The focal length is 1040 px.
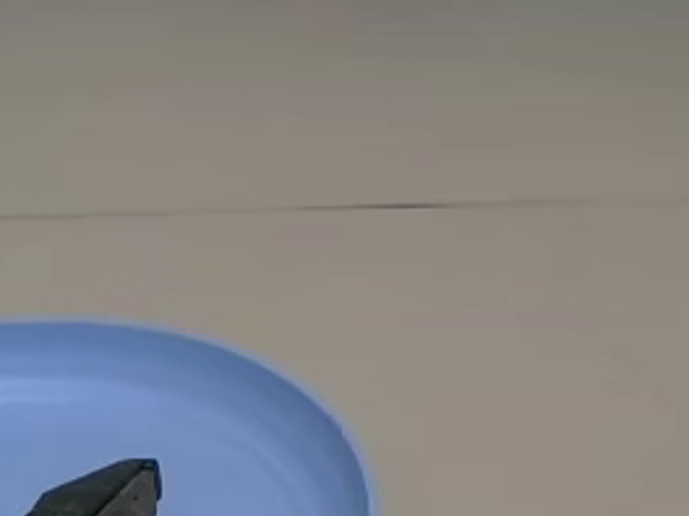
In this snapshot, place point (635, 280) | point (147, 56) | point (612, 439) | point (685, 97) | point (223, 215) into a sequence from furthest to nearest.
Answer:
1. point (147, 56)
2. point (685, 97)
3. point (223, 215)
4. point (635, 280)
5. point (612, 439)

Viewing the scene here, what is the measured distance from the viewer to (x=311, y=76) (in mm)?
694

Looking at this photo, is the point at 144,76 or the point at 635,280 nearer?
the point at 635,280

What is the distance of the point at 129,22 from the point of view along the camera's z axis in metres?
0.859

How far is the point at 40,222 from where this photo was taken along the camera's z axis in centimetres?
46.4

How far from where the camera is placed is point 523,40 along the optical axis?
31.43 inches

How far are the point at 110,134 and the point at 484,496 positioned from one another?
1.215 ft

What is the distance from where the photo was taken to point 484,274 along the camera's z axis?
1.353 ft

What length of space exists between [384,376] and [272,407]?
2.54 inches

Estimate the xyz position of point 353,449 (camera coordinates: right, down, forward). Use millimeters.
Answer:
(2, 49, 256)

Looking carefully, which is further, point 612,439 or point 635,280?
point 635,280

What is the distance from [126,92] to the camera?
661mm

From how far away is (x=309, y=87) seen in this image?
0.673m

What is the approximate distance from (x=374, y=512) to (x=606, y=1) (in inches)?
31.05

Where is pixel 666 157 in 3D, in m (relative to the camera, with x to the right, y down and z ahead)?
(0.168, -0.051, 0.544)

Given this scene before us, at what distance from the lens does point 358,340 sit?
1.188 feet

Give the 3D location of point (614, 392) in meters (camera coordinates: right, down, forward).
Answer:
(0.088, 0.044, 0.331)

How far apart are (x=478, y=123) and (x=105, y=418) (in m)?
0.358

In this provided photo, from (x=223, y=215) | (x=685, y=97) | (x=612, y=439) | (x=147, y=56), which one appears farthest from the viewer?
(x=147, y=56)

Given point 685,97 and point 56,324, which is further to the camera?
point 685,97

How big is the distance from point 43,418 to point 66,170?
249 millimetres

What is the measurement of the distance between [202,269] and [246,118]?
0.207 m

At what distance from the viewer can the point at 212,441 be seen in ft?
0.928
